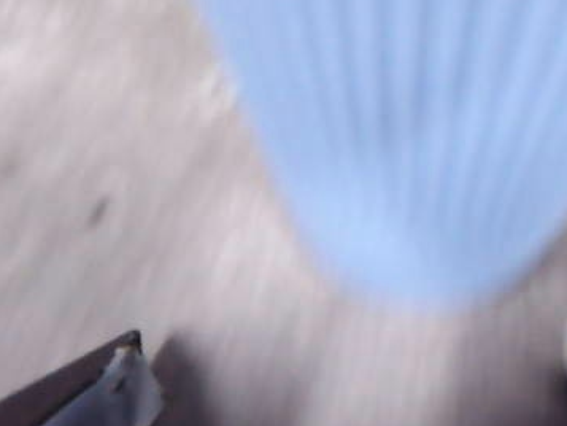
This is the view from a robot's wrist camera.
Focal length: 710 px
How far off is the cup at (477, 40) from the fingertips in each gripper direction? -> right 1.1 cm; up 6.3 cm; back 4.7 cm
